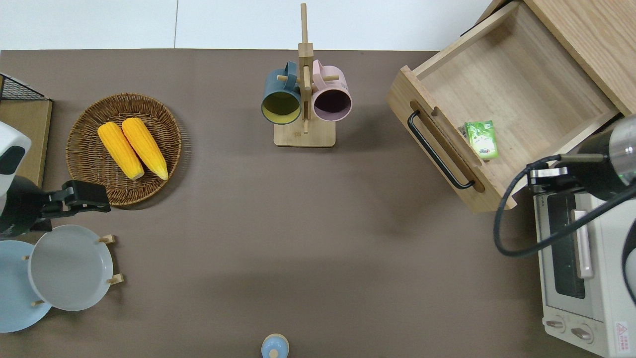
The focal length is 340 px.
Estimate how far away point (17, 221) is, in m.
0.379
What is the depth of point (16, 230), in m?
0.386
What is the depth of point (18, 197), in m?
0.376
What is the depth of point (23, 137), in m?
0.350
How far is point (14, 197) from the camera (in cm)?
37.0
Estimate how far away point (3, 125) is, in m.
0.351
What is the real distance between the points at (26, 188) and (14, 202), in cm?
2.7
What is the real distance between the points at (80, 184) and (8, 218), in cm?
8.3
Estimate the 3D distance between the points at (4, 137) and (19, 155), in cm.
2.1
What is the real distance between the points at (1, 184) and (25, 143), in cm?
4.5
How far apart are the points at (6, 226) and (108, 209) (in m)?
0.149
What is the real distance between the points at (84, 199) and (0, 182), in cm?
9.6
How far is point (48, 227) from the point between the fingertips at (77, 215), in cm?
4.2
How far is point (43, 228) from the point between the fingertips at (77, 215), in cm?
4.4
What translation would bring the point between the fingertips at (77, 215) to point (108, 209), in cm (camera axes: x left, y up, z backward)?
-4.8, 0.8, 0.3
